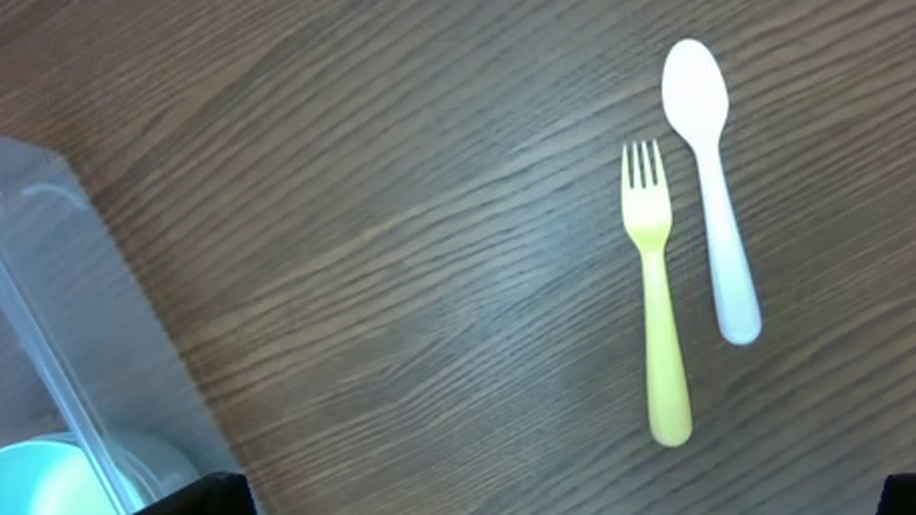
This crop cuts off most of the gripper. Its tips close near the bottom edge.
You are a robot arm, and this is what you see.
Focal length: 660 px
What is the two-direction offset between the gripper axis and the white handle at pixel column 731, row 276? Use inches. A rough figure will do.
right: 4 in, then down: 3 in
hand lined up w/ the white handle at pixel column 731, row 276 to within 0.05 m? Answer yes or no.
no
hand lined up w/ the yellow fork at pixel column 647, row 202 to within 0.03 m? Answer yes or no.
no
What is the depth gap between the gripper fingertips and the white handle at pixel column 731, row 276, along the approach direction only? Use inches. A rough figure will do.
approximately 9 in
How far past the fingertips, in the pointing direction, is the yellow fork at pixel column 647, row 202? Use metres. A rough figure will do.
approximately 0.26 m
